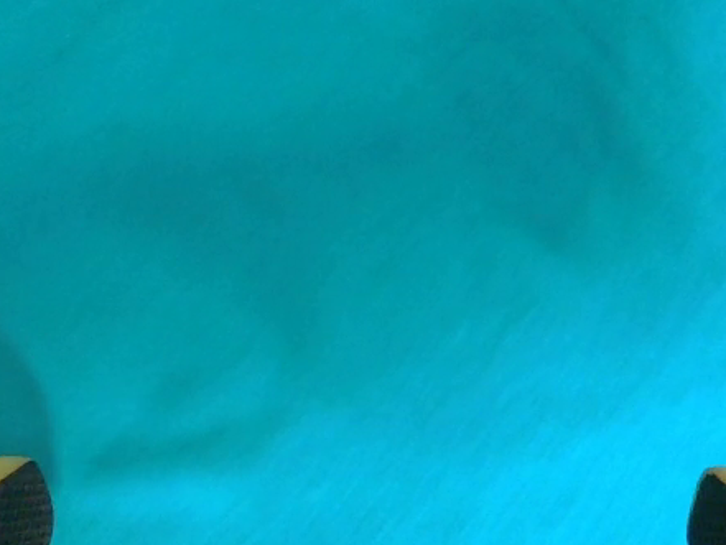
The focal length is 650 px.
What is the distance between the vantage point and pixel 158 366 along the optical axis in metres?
0.105

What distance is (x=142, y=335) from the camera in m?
0.104

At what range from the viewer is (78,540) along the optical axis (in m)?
0.104

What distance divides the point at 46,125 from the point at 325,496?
77 millimetres

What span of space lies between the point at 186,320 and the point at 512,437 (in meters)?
0.067

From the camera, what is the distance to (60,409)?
3.98 inches

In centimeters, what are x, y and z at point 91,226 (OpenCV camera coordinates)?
(-4.2, -0.7, 10.0)

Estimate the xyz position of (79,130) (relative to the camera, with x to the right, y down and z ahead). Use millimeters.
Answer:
(-43, -22, 98)

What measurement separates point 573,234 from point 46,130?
9.5 centimetres

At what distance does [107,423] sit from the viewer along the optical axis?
10.3cm

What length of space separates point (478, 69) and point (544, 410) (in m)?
0.068

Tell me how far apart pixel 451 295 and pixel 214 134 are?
0.051 m

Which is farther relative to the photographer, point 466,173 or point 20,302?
point 466,173

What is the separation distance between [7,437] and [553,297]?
9.9 centimetres

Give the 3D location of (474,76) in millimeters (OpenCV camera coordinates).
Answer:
(20, -36, 118)

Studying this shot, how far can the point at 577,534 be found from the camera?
0.445 ft

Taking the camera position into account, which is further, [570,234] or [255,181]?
[570,234]

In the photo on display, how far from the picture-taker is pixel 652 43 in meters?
0.129

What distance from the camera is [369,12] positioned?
111 mm

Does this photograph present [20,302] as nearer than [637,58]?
Yes

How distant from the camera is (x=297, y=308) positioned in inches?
4.39
